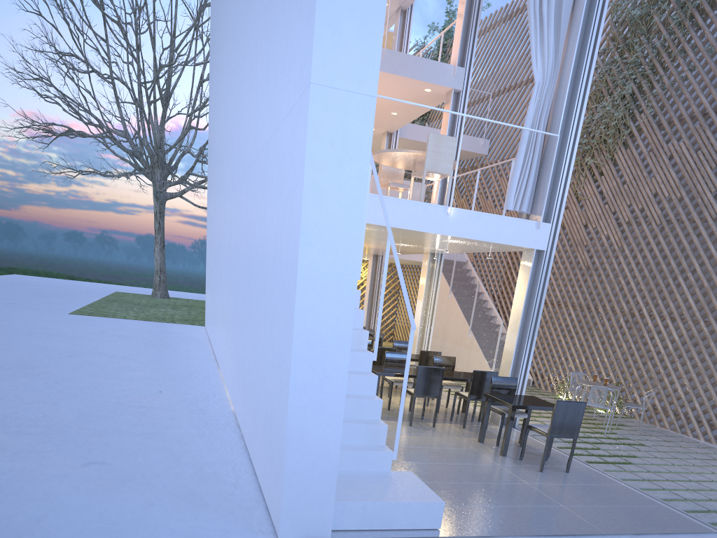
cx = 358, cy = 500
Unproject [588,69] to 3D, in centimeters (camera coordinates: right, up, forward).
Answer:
(142, 267, 356)

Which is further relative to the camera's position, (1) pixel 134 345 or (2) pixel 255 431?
(1) pixel 134 345

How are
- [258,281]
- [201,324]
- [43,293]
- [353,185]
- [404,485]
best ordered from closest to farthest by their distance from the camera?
[353,185], [404,485], [258,281], [201,324], [43,293]

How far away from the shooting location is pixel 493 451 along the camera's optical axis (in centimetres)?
359

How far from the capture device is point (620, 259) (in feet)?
17.7

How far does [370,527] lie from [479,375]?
2.16 metres

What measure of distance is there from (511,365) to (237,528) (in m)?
2.76

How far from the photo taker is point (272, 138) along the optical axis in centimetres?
225

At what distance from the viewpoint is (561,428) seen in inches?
126

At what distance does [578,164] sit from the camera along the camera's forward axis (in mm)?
5820

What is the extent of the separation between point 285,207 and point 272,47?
0.85 meters

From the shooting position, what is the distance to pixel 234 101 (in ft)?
12.7

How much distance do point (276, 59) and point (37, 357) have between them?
144 inches

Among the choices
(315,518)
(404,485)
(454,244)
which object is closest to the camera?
(315,518)

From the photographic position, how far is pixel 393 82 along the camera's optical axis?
5.08 metres

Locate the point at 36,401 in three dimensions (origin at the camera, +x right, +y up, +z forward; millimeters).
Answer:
(-1966, 603, 3512)

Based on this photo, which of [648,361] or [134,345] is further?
[134,345]

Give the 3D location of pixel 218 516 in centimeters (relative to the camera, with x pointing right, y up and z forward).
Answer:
(-54, -6, 221)

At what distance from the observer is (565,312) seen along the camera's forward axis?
6.08 metres

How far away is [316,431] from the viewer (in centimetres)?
195

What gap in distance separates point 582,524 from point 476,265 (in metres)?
5.91

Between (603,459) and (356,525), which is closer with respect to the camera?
(356,525)

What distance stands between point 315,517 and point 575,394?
11.3ft
